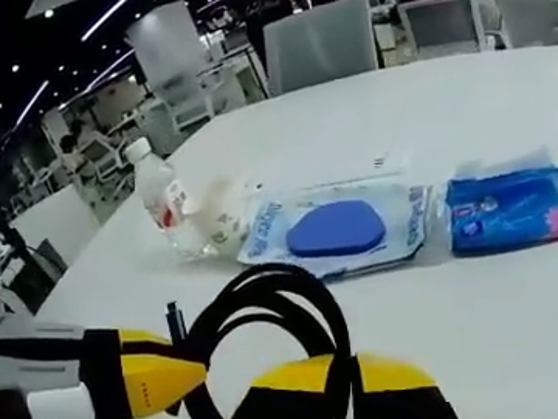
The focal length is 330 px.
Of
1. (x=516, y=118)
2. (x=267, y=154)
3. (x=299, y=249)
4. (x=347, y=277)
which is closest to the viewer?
(x=347, y=277)

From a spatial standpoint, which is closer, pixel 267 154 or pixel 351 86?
pixel 267 154

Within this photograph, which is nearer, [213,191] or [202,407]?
[202,407]

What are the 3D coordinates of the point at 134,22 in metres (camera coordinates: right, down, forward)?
(-2.761, -3.274, 4.784)

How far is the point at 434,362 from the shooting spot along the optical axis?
204mm

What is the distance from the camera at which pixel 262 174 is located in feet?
1.938

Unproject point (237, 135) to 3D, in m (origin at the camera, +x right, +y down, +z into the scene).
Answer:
(-0.114, -0.197, 0.868)

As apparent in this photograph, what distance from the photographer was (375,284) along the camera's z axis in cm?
28.9

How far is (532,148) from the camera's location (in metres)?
0.335

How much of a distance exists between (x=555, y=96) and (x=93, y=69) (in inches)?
263.34

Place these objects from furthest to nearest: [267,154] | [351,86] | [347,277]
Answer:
[351,86]
[267,154]
[347,277]

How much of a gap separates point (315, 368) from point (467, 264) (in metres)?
0.222

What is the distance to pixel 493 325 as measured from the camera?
201 mm

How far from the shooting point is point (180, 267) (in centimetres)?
46.0

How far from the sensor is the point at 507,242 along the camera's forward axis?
0.778ft

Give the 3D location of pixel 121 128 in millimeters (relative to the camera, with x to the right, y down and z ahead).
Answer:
(-2224, -1099, 4084)

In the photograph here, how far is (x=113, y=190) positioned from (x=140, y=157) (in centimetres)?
406.0

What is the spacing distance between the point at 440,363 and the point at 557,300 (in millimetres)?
111

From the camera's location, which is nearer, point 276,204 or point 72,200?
point 276,204

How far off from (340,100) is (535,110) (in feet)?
1.557

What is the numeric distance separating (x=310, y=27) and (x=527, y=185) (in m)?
1.023

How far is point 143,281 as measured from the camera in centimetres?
47.3

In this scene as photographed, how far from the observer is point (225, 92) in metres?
3.075
